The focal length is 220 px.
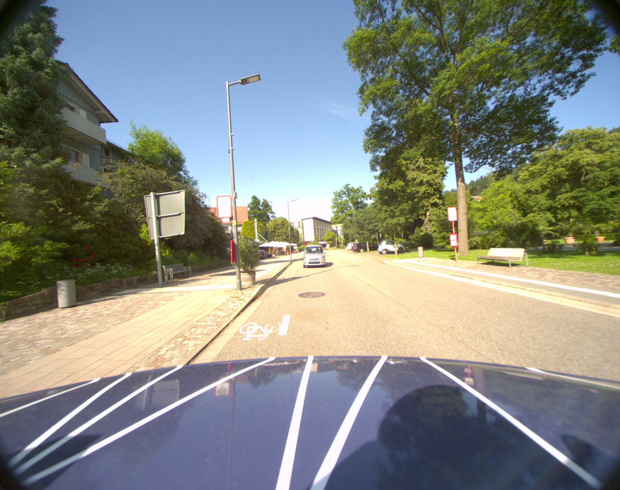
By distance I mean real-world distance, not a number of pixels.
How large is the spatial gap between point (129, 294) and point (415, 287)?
11159 millimetres

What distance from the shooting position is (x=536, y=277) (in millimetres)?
7486

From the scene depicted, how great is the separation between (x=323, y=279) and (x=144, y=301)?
23.7 feet

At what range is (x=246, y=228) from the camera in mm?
58877

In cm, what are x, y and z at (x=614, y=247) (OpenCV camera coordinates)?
(2279, -3, 1635)

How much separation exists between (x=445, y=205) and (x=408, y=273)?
1322 inches

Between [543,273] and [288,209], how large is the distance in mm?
22426

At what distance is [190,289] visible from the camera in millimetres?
9071

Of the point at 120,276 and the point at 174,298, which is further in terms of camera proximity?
the point at 120,276

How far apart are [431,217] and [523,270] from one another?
31297 mm

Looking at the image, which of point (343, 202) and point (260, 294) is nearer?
point (260, 294)

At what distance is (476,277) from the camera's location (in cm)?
841

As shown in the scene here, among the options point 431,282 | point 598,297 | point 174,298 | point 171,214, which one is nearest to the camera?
point 598,297

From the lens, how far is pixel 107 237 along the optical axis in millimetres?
10009

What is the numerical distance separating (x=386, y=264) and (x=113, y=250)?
627 inches

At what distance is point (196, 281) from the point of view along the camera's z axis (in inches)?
436

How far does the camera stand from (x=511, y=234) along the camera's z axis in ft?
55.9

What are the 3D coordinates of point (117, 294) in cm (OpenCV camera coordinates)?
(-755, 182, 848)

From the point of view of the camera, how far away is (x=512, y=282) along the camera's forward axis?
23.4 ft

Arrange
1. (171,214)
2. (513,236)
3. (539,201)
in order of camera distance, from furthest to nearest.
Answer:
1. (539,201)
2. (513,236)
3. (171,214)

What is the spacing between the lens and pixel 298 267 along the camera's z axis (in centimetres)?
1727

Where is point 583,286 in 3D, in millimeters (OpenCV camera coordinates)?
(7607, 1089, 6076)

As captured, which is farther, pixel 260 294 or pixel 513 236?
pixel 513 236
